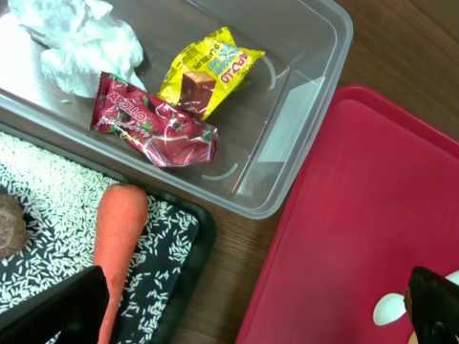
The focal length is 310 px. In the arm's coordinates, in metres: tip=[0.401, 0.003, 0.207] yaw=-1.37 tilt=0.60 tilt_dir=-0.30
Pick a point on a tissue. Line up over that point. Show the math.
Tissue: at (90, 39)
Spot straight below the gripper: (188, 219)
Offset right in the picture ≈ -0.085 m
Offset up in the picture ≈ 0.148 m
Picture right, in the arm's axes = (cos(yaw), sin(yaw)) = (cos(-1.37), sin(-1.37)) = (0.199, -0.980)
Picture up, in the arm's axes = (-sin(yaw), cos(yaw)) = (0.980, 0.199)
Move = offset right * picture right + offset up * picture up = -0.085 * (0.199, -0.980) + 0.148 * (0.980, 0.199) = (0.128, 0.113) m
Target = tip + move = (0.401, 0.003) + (0.128, 0.113) = (0.529, 0.116) m
Length of the move = sqrt(0.128^2 + 0.113^2) = 0.171 m
Lined up already (within 0.02 m)? 0.171 >= 0.02, so no
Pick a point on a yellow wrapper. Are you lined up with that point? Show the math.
Yellow wrapper: at (213, 63)
Spot straight below the gripper: (188, 219)
Offset right in the picture ≈ 0.015 m
Offset up in the picture ≈ 0.142 m
Picture right, in the arm's axes = (cos(yaw), sin(yaw)) = (cos(-1.37), sin(-1.37)) = (0.199, -0.980)
Picture up, in the arm's axes = (-sin(yaw), cos(yaw)) = (0.980, 0.199)
Move = offset right * picture right + offset up * picture up = 0.015 * (0.199, -0.980) + 0.142 * (0.980, 0.199) = (0.142, 0.014) m
Target = tip + move = (0.401, 0.003) + (0.142, 0.014) = (0.543, 0.017) m
Length of the move = sqrt(0.142^2 + 0.014^2) = 0.143 m
Lined up (within 0.02 m)? 0.143 >= 0.02, so no
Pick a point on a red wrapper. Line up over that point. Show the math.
Red wrapper: at (170, 137)
Spot straight below the gripper: (188, 219)
Offset right in the picture ≈ -0.020 m
Offset up in the picture ≈ 0.073 m
Picture right, in the arm's axes = (cos(yaw), sin(yaw)) = (cos(-1.37), sin(-1.37)) = (0.199, -0.980)
Picture up, in the arm's axes = (-sin(yaw), cos(yaw)) = (0.980, 0.199)
Move = offset right * picture right + offset up * picture up = -0.020 * (0.199, -0.980) + 0.073 * (0.980, 0.199) = (0.068, 0.034) m
Target = tip + move = (0.401, 0.003) + (0.068, 0.034) = (0.469, 0.037) m
Length of the move = sqrt(0.068^2 + 0.034^2) = 0.076 m
Lined up already (within 0.02 m)? 0.076 >= 0.02, so no
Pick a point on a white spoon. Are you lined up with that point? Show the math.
White spoon: at (389, 310)
Spot straight below the gripper: (188, 219)
Offset right in the picture ≈ 0.230 m
Offset up in the picture ≈ -0.107 m
Picture right, in the arm's axes = (cos(yaw), sin(yaw)) = (cos(-1.37), sin(-1.37)) = (0.199, -0.980)
Picture up, in the arm's axes = (-sin(yaw), cos(yaw)) = (0.980, 0.199)
Move = offset right * picture right + offset up * picture up = 0.230 * (0.199, -0.980) + (-0.107) * (0.980, 0.199) = (-0.059, -0.247) m
Target = tip + move = (0.401, 0.003) + (-0.059, -0.247) = (0.342, -0.244) m
Length of the move = sqrt((-0.059)^2 + (-0.247)^2) = 0.254 m
Lined up (within 0.02 m)? 0.254 >= 0.02, so no
